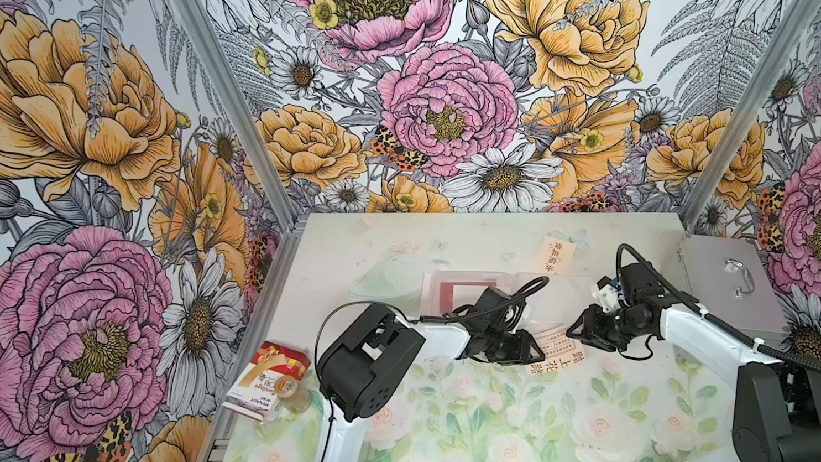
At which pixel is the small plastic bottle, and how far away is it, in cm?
(289, 395), 80.8 cm
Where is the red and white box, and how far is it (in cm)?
(252, 394), 85.5 cm
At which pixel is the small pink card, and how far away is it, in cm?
(554, 255), 115.5 cm
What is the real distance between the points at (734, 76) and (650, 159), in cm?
25.7
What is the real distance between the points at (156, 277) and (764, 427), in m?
0.940
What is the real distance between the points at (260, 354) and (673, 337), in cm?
82.5
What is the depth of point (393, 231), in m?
1.225
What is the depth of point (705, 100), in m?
1.002
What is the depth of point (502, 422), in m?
0.867
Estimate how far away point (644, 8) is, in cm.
85.1
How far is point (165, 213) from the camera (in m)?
0.772
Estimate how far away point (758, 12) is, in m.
0.859
